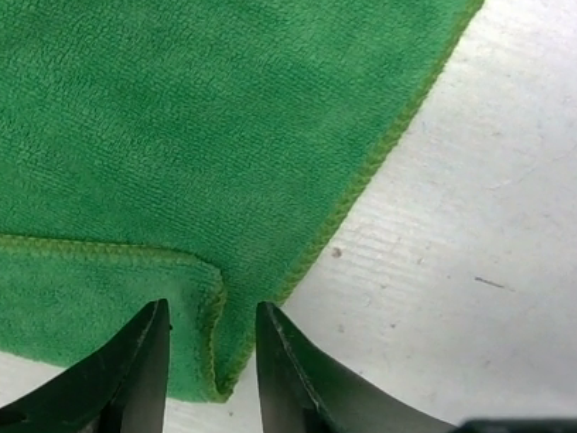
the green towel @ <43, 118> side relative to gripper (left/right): left
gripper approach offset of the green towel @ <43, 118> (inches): 1.8
